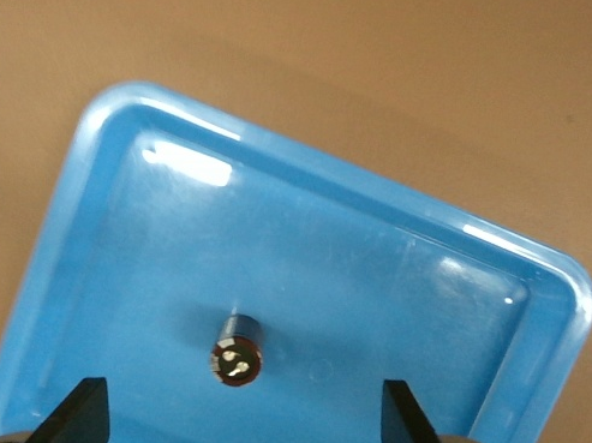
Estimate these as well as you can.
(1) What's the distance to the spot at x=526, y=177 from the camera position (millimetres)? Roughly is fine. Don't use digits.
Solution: Three hundred twelve millimetres.
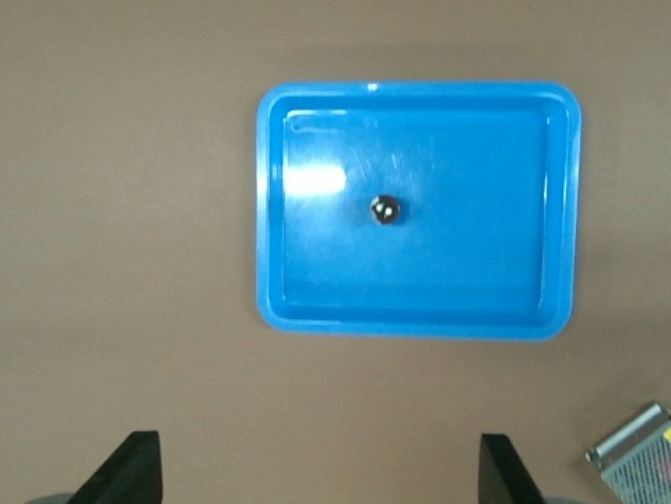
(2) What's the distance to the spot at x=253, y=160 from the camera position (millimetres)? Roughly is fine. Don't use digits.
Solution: Six hundred eight millimetres.
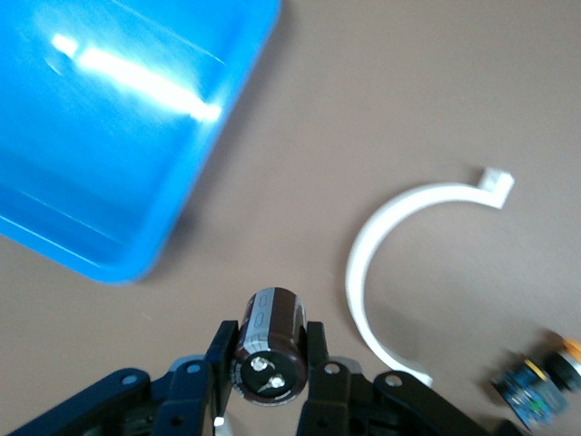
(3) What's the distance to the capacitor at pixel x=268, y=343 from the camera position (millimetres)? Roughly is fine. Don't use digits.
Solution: One hundred twenty-five millimetres.
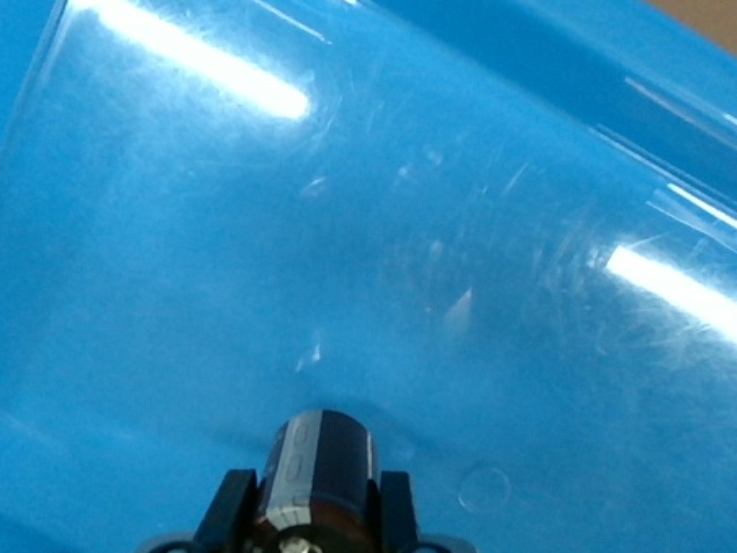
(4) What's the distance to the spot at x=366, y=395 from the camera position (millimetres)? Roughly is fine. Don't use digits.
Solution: One hundred ninety-one millimetres.
